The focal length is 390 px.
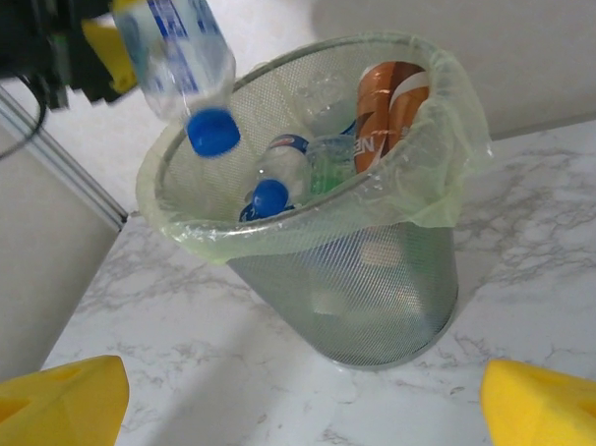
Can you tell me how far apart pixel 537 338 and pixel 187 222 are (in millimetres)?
371

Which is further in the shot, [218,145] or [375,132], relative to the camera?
[375,132]

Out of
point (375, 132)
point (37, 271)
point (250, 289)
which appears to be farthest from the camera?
point (37, 271)

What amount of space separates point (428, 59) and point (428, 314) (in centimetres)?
23.9

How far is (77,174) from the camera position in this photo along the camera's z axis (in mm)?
869

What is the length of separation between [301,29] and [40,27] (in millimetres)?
423

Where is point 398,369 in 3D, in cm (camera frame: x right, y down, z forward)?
(11.4, 16.7, 43.3)

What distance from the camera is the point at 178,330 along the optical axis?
608 mm

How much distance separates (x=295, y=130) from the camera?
1.527 feet

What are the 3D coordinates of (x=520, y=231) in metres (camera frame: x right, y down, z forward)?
(0.284, 0.011, 0.487)

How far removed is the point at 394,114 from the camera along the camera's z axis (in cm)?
30.4

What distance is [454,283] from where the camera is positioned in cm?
43.2

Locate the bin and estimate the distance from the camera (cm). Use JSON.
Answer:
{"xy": [381, 286], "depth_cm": 32.2}

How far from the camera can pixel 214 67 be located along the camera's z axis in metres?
0.256

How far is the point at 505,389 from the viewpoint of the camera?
83 millimetres

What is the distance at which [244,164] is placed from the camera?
453mm

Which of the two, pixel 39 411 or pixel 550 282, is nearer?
pixel 39 411

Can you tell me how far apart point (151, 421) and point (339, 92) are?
0.486m
